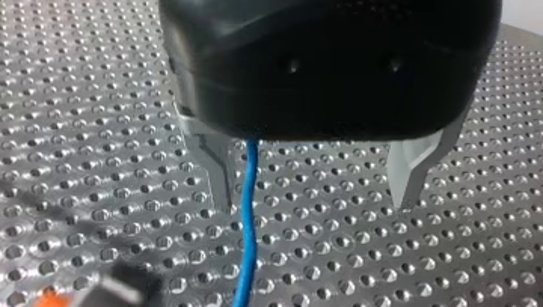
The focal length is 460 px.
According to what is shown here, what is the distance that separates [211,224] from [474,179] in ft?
0.66

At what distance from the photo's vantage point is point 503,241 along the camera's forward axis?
11.63 inches

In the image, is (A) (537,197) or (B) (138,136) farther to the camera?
(A) (537,197)

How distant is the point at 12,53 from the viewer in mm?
364

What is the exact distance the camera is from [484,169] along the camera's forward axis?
1.155 ft

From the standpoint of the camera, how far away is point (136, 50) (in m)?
0.40

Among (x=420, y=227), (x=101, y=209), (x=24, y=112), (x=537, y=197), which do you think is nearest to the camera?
(x=101, y=209)

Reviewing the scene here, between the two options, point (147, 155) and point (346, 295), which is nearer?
point (346, 295)

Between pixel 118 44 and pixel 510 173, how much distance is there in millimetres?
339

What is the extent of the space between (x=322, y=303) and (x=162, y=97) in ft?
0.66

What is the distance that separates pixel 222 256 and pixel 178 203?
4.8 centimetres

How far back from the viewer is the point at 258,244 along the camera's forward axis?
259 millimetres

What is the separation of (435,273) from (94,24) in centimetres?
35.3

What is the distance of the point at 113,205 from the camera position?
0.866 feet

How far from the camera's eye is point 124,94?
1.141 feet

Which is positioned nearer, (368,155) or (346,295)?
(346,295)

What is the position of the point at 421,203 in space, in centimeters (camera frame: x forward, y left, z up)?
(31.3, -10.3, -3.5)

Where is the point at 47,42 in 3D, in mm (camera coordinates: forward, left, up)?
(384, 184, 91)

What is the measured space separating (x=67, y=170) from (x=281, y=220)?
13.5 centimetres

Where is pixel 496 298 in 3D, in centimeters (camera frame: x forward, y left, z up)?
(25.8, -12.8, -8.3)

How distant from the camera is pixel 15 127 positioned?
30.1 centimetres

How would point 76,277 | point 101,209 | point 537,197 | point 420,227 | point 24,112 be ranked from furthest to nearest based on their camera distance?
1. point 537,197
2. point 24,112
3. point 420,227
4. point 101,209
5. point 76,277

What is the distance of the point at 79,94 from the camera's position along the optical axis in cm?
33.9
